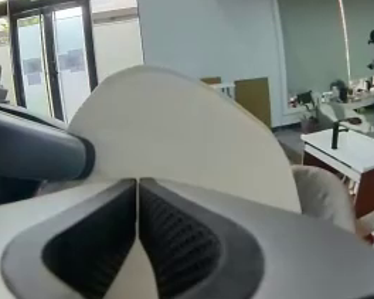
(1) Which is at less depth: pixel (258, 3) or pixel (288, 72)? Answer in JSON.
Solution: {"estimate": "pixel (258, 3)"}
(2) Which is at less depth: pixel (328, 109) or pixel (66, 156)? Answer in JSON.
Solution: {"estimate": "pixel (66, 156)"}
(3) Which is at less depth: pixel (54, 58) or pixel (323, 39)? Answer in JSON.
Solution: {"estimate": "pixel (54, 58)"}
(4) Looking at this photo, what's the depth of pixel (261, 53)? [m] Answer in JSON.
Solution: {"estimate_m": 3.41}
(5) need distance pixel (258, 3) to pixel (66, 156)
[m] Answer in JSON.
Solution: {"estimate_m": 4.04}
